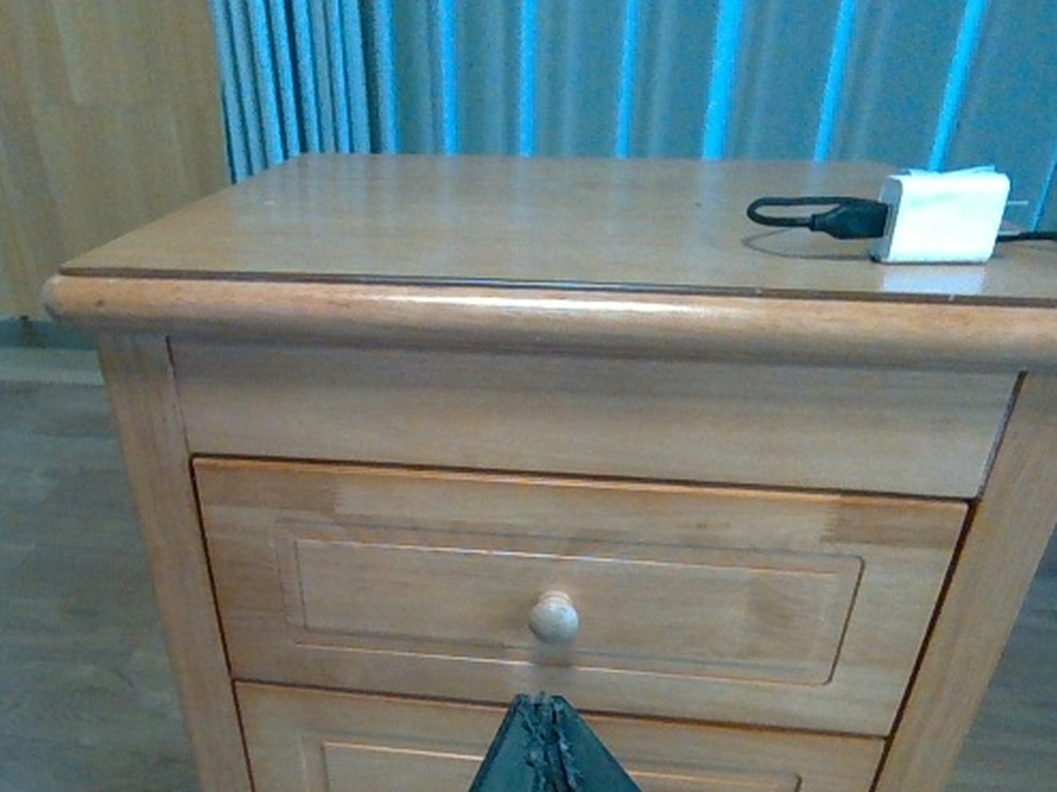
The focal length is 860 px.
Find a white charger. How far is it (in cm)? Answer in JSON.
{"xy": [944, 212], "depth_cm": 35.7}
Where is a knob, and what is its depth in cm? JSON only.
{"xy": [555, 619], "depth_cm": 41.9}
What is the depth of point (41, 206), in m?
1.415
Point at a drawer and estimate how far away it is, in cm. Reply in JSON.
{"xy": [730, 604], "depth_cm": 42.0}
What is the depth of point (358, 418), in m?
0.397
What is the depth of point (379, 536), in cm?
42.9
